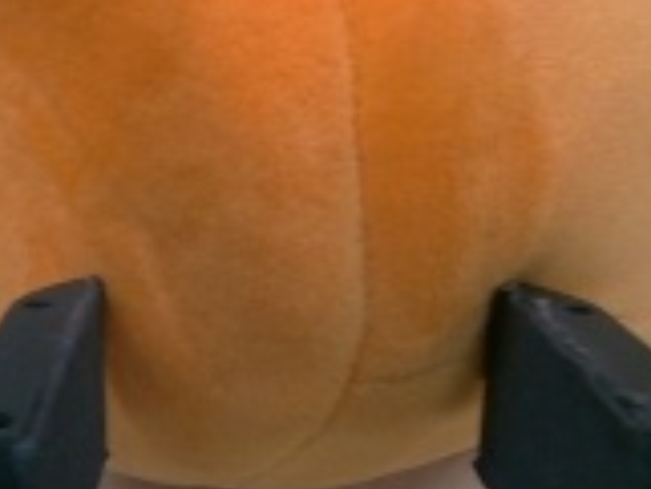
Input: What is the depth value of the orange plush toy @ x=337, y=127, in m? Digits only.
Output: 0.105
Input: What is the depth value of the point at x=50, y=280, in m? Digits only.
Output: 0.104
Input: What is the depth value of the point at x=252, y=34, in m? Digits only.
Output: 0.102
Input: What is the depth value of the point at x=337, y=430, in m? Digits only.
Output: 0.108
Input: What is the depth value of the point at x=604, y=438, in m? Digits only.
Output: 0.080
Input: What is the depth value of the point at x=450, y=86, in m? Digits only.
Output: 0.108
